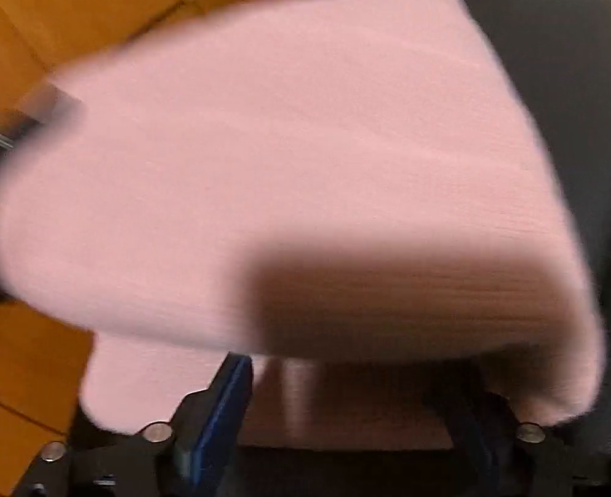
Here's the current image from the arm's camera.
A string stretched from the spot at pixel 236,376 to the spot at pixel 78,42 would measure 99 cm.
For the spot at pixel 602,185 versus the spot at pixel 136,40, the deeper object is the spot at pixel 136,40.
The spot at pixel 329,454 and the spot at pixel 602,185 sit about 18 cm from each other.
Comparing the spot at pixel 78,42 and the spot at pixel 540,443, the more distant object is the spot at pixel 78,42.
